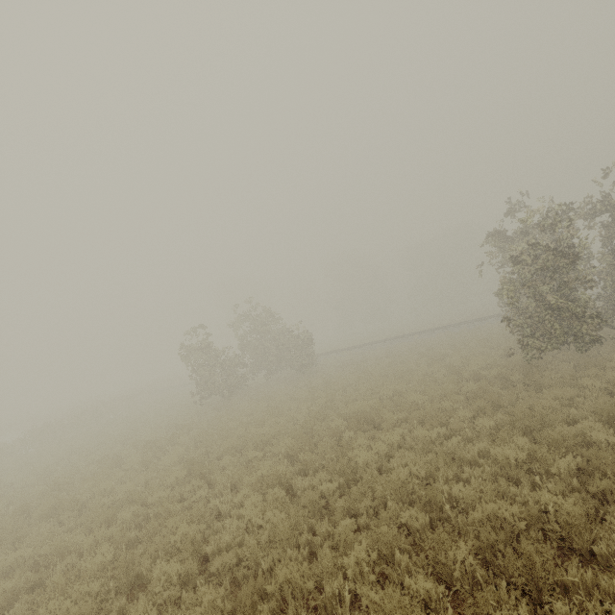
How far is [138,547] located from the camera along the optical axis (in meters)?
6.18

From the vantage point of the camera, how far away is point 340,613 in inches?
163

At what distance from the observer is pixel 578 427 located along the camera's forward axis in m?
7.02

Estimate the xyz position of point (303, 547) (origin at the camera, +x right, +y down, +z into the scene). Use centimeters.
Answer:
(-8, 431, 553)

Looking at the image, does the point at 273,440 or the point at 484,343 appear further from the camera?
the point at 484,343

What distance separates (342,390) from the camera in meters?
16.5

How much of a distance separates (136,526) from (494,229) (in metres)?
18.4

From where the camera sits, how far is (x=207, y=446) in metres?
12.5

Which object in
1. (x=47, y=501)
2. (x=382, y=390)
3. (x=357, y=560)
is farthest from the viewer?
(x=382, y=390)

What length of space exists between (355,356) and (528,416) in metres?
19.9

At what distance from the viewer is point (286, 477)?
780cm

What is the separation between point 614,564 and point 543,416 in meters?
4.19

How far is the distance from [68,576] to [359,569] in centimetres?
568

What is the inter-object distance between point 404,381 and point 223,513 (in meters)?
10.7

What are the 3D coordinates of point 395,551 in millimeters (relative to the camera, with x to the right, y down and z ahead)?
(1415, 3921, 4949)

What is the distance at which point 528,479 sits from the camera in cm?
593

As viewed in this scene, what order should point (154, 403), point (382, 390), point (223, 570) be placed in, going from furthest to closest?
point (154, 403) > point (382, 390) > point (223, 570)

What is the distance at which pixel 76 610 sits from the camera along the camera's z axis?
4695 millimetres

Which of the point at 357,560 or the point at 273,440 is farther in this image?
the point at 273,440

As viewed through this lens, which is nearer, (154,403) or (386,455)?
(386,455)

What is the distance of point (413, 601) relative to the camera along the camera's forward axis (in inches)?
153

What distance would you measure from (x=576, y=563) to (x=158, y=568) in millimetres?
6429
